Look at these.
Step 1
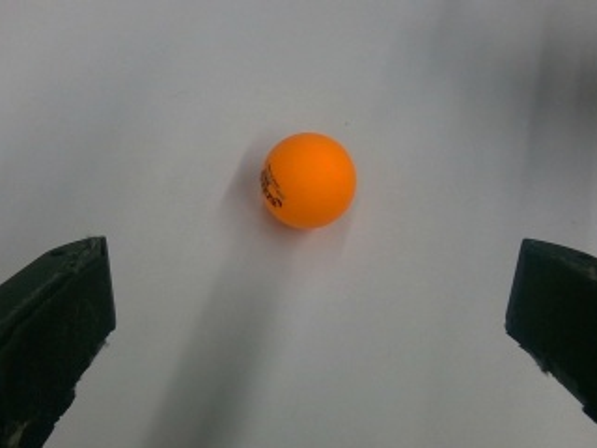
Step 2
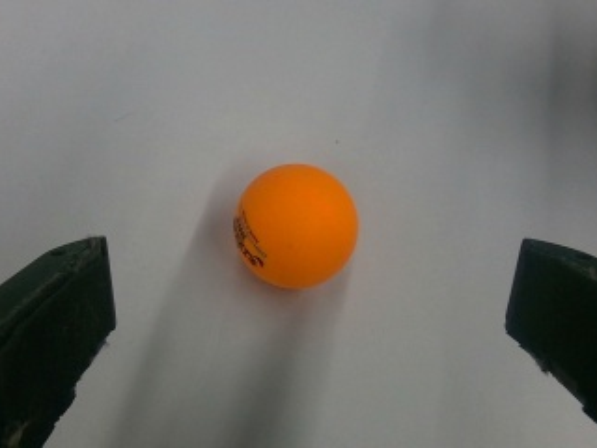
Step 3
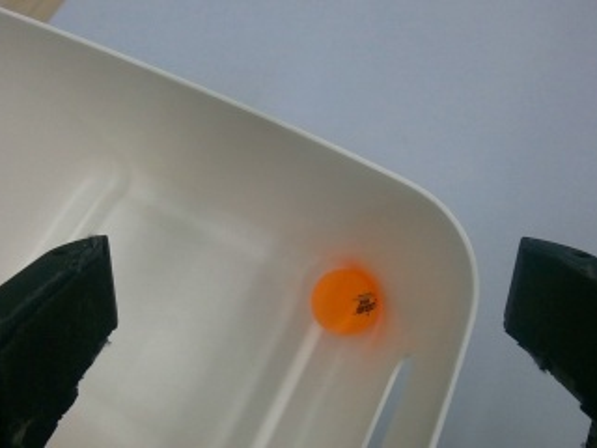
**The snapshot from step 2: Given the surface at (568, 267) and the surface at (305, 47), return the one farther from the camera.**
surface at (305, 47)

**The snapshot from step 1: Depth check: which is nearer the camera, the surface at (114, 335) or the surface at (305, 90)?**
surface at (114, 335)

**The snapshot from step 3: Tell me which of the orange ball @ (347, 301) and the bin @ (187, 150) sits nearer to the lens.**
bin

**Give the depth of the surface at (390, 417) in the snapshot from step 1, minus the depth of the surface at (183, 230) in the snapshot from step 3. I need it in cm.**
-12.1

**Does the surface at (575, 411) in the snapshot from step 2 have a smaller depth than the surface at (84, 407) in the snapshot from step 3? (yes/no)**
Yes

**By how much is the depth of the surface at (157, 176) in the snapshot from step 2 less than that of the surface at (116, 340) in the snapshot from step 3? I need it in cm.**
11.6

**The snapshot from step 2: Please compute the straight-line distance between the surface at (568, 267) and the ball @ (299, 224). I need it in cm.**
6.7

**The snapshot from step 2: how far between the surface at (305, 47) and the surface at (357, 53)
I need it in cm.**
2.7

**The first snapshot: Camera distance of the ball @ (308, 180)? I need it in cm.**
15.8

